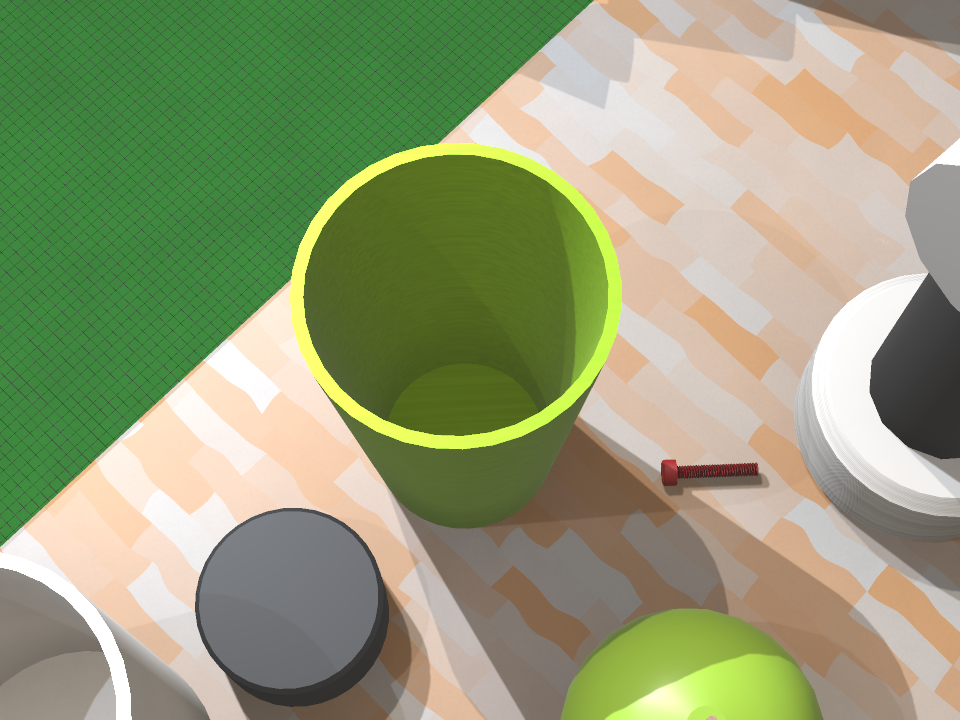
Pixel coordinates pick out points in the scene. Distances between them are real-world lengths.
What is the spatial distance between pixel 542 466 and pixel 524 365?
5.4cm

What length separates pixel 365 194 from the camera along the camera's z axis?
36.3 cm

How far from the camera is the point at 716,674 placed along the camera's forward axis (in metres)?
0.373

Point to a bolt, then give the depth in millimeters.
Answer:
[703, 471], 448 millimeters

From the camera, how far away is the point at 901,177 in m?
0.485

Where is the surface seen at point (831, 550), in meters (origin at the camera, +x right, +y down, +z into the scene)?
(0.100, 0.054, 0.444)

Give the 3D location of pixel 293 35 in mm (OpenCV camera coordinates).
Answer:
(-168, -292, 1403)

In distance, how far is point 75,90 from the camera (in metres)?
1.385

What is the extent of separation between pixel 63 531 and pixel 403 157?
0.165 m

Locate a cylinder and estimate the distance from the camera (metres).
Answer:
(292,607), 0.414 metres

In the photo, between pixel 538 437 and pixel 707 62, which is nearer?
pixel 538 437

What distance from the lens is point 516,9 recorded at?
55.53 inches

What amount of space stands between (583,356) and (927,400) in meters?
0.088

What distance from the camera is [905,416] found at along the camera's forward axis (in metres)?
0.407

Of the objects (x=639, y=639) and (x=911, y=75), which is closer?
(x=639, y=639)

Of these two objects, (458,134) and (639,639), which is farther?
(458,134)

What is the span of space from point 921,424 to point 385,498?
151 mm

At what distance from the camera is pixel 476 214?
38.5 cm

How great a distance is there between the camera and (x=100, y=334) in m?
1.304
